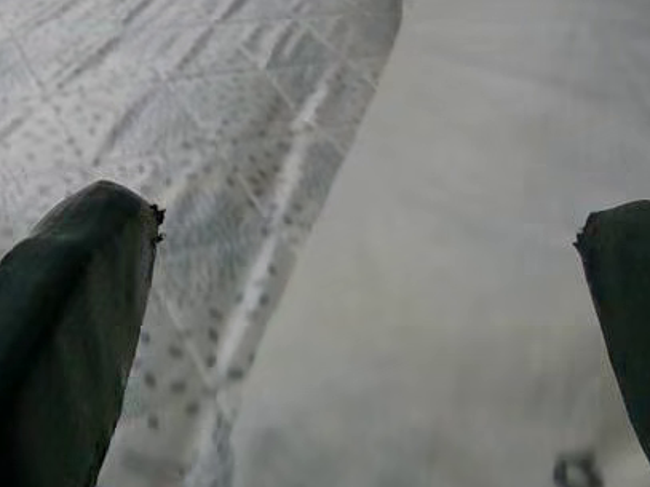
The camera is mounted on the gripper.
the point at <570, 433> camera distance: 20.8 centimeters
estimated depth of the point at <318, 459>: 23.8 centimeters
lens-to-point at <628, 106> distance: 29.4 centimeters
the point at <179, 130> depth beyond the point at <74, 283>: 42.7 centimeters
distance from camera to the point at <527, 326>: 22.3 centimeters
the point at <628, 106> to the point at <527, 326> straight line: 13.5 centimeters
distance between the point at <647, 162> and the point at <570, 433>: 12.1 centimeters
